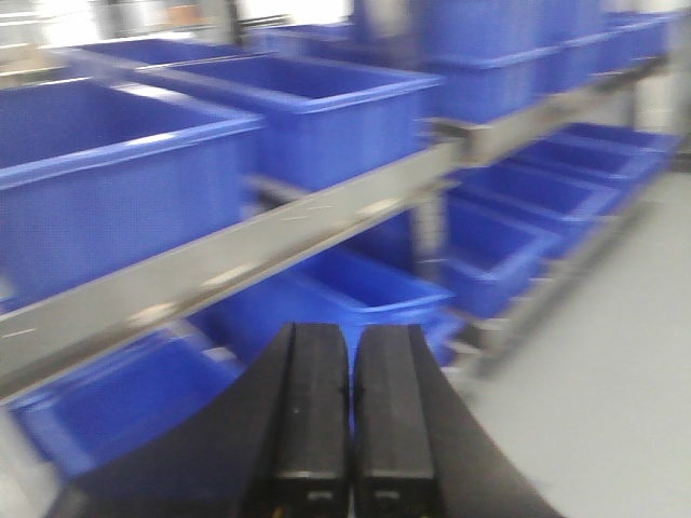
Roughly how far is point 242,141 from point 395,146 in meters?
0.343

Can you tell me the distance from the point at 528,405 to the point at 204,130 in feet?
4.593

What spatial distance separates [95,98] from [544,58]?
1.027m

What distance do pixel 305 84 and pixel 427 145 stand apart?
32.2 cm

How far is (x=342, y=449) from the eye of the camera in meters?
0.084

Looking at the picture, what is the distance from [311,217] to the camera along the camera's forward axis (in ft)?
2.894

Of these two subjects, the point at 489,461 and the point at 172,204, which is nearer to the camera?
the point at 489,461

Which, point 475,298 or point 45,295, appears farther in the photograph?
point 475,298

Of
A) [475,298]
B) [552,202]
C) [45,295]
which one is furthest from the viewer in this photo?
[552,202]

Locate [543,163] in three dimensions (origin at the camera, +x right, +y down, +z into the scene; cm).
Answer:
(85.1, -29.1, 216.5)

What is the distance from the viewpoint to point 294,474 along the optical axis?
78 millimetres

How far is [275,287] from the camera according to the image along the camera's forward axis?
1.152m

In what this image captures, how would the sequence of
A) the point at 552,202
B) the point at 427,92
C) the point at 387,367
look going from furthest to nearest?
the point at 552,202 → the point at 427,92 → the point at 387,367

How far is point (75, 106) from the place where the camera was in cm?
102.3

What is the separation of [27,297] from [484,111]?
944 millimetres

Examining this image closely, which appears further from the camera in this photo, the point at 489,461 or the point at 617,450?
the point at 617,450

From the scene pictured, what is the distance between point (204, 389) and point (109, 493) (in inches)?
47.38

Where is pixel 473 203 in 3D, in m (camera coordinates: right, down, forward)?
(0.500, -0.114, 1.899)

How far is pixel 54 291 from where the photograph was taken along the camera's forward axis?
2.054 ft

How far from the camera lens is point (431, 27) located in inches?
46.27

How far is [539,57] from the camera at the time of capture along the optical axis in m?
1.274

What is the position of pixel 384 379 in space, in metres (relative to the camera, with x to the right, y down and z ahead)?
(0.010, 0.027, 0.098)

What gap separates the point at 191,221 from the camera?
28.73 inches
